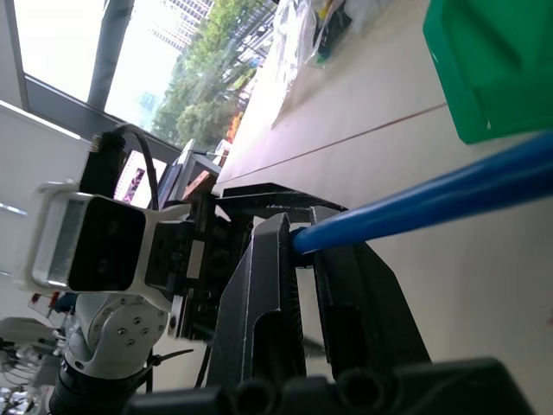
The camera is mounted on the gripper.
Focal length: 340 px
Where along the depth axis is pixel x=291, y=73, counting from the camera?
roughly 546 mm
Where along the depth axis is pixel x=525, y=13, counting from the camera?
roughly 157 mm
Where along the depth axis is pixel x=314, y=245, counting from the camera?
roughly 74 mm
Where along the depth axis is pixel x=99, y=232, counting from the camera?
roughly 152 mm
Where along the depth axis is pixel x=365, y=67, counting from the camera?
roughly 379 mm
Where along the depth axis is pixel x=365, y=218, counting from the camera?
roughly 62 mm
